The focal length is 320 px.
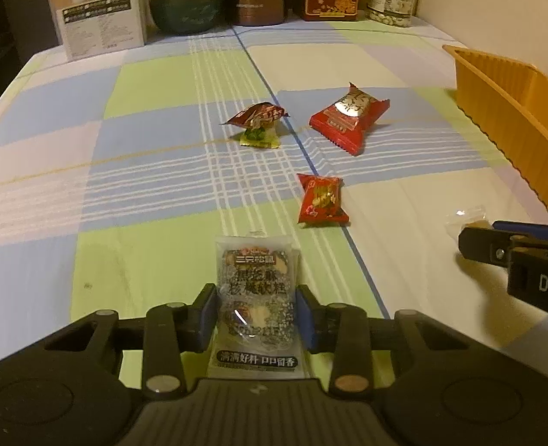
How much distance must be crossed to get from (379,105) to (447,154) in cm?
7.8

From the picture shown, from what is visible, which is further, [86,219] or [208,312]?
[86,219]

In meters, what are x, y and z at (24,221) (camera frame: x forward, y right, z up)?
(0.195, -0.191, 0.000)

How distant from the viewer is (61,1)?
0.311 m

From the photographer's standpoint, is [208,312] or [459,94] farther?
[459,94]

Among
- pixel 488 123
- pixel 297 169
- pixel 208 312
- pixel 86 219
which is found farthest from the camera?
pixel 488 123

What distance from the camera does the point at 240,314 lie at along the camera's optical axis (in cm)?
14.4

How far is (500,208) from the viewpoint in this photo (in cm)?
22.3

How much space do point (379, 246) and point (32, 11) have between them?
31.28 inches

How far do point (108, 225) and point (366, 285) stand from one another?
0.171 m

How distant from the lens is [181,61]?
1.225 ft

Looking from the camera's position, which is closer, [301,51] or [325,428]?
[325,428]

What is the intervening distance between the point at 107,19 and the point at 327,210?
43.4 cm

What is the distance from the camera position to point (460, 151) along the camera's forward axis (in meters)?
0.269

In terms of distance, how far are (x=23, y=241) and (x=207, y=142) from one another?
16.9 cm

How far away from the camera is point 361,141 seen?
0.255 m

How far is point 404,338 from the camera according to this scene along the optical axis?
0.079 meters

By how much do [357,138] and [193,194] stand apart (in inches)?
5.37

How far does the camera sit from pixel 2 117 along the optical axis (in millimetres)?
294

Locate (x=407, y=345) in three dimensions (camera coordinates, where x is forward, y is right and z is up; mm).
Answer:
(75, 35, -32)

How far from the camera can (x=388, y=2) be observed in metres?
0.488

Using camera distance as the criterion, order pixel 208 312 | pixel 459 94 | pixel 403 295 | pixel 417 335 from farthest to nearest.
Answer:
pixel 459 94 > pixel 403 295 > pixel 208 312 > pixel 417 335

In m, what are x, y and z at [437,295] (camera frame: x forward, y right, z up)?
(0.176, 0.100, -0.045)
